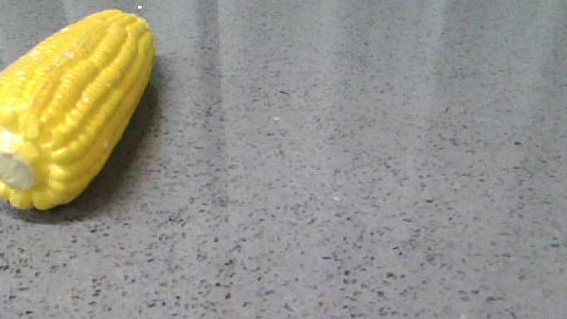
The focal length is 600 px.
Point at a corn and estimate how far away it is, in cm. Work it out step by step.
Pixel: (61, 105)
Edge pixels: (22, 57), (113, 152)
Size in pixels = sqrt((113 - 22)**2 + (152 - 57)**2) = 132 px
Real size ~ 5.1 cm
Distance from the camera = focal length * real size / size in pixels = 600 * 5.1 / 132 = 23.2 cm
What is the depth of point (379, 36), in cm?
42.1
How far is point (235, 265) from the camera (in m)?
0.217
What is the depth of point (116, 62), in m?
0.272
